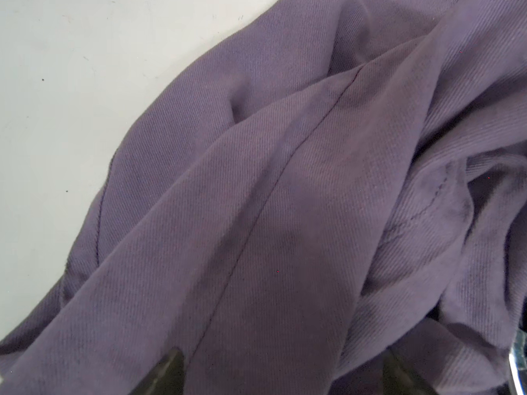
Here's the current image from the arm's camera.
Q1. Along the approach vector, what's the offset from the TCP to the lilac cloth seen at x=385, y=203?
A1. 0.032 m

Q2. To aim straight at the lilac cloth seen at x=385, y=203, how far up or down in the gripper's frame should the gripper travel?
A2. Up 0.043 m

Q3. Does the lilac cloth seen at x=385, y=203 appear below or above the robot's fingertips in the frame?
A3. Above

